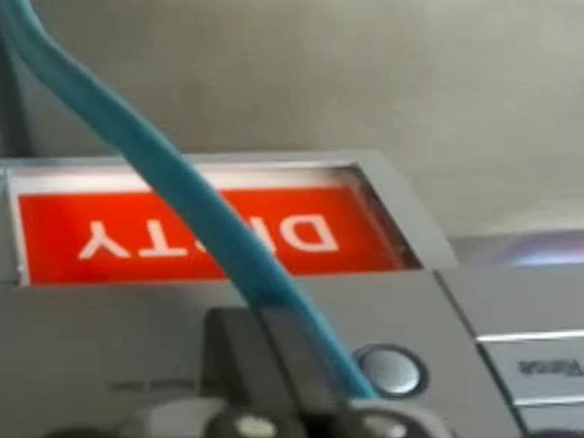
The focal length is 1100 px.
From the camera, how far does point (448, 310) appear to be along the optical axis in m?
0.20

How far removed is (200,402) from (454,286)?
0.216ft

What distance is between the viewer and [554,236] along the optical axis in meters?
0.26

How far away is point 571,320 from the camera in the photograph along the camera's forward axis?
8.07 inches

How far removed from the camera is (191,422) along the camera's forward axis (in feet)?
0.53

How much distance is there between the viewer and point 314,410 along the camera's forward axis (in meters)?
0.14

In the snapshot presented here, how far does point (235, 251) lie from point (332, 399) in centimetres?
4.9

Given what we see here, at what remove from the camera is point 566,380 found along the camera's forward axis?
0.19m

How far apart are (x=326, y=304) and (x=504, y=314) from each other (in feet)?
0.10

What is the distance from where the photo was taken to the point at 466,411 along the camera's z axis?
0.18 meters

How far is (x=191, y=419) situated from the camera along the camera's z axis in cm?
16.1

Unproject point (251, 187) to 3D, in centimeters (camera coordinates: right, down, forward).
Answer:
(-0.9, -0.7, 24.3)

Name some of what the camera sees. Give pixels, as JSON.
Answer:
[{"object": "round button", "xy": [392, 369]}]

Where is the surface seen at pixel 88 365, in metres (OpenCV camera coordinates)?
(-0.034, 0.024, 0.179)
